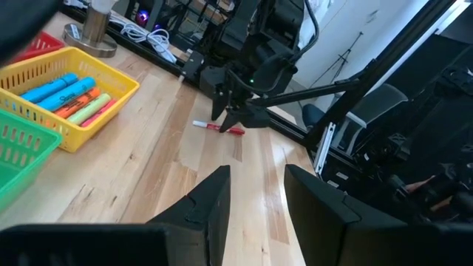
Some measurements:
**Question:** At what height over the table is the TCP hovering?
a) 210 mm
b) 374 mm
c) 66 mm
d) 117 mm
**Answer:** a) 210 mm

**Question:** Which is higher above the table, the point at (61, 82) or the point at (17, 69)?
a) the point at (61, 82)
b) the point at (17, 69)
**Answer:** b) the point at (17, 69)

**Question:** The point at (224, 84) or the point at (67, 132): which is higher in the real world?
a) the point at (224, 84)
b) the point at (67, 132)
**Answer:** a) the point at (224, 84)

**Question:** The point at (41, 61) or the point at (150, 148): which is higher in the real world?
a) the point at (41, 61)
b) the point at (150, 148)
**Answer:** a) the point at (41, 61)

